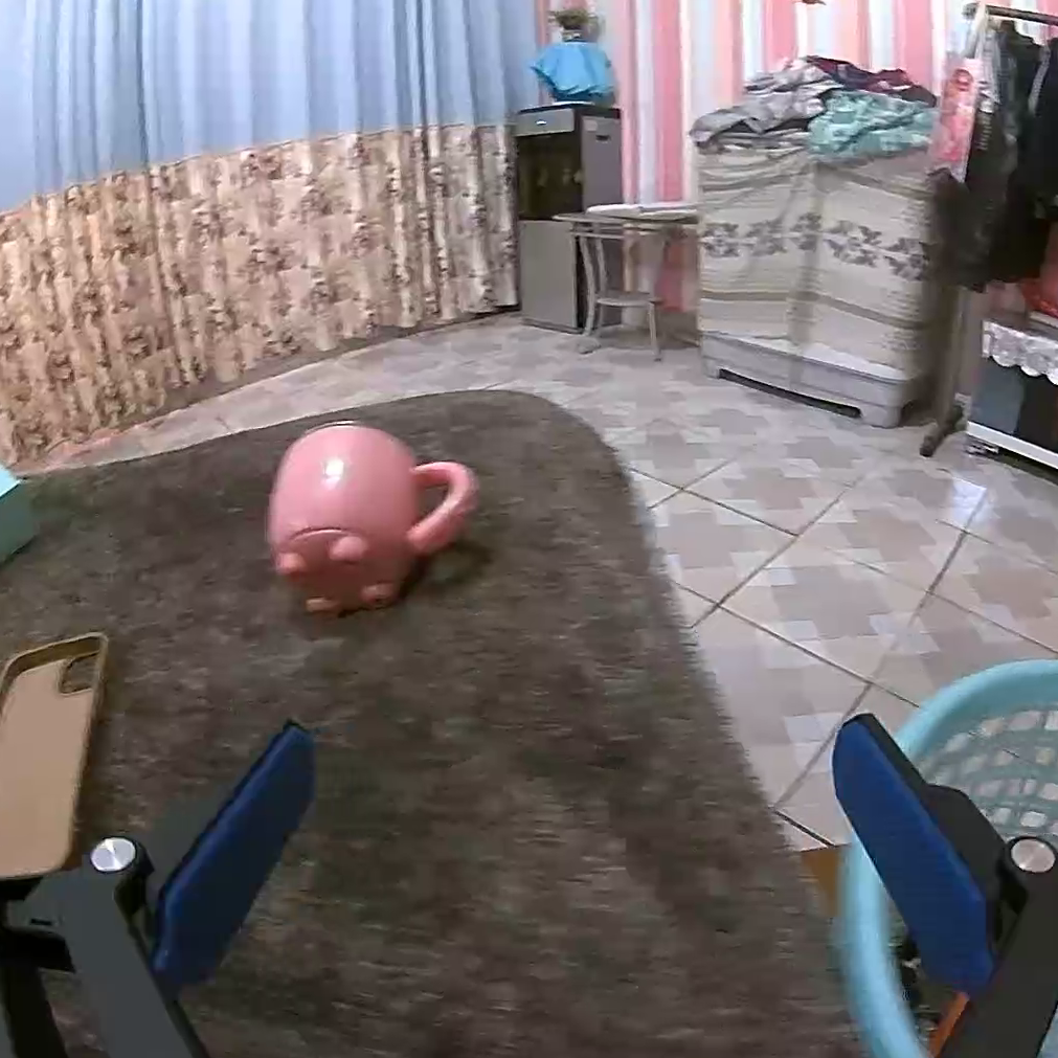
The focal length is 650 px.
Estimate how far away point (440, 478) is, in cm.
31.4
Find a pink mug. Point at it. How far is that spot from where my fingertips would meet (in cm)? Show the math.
Where the fingertips would meet: pixel (577, 709), depth ≈ 12.9 cm
Pink mug: pixel (349, 537), depth ≈ 27.2 cm
Ahead = object depth - fingertip depth = 27.2 - 12.9 = 14.3 cm
Right of the fingertips ≈ -9.9 cm
Down from the fingertips ≈ -3.4 cm
Straight-line distance = √(ahead² + right² + down²) = √(14.3² + (-9.9)² + (-3.4)²) = 17.7 cm
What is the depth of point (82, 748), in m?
0.208
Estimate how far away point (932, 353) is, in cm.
174.2
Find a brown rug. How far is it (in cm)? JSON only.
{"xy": [529, 962], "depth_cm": 15.1}
